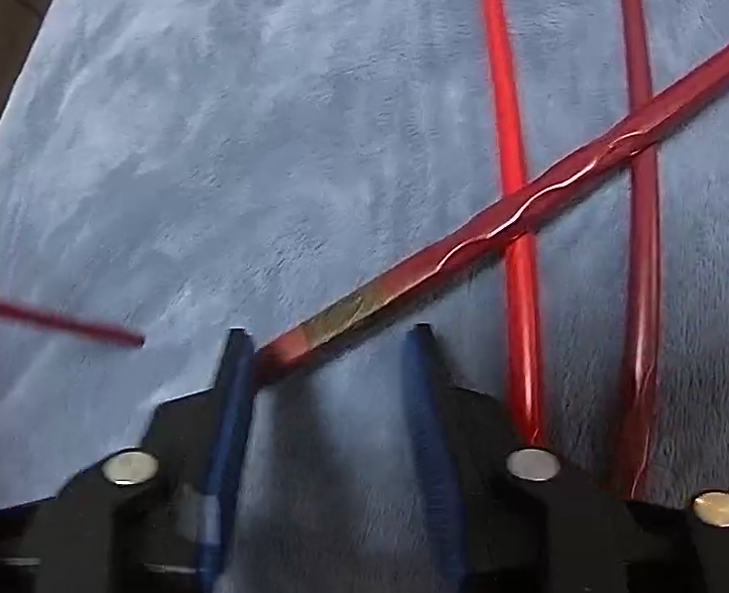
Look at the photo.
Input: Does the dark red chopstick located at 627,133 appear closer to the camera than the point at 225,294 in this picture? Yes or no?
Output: yes
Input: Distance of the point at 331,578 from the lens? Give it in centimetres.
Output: Close to 12.8 centimetres.
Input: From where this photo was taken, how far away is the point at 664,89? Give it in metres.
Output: It's 0.117 metres away.
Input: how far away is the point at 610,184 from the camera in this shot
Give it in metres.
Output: Depth: 0.121 metres.
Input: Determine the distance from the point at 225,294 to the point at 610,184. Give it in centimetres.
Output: Estimated: 9.7 centimetres.
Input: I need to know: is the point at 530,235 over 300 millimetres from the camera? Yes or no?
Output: no
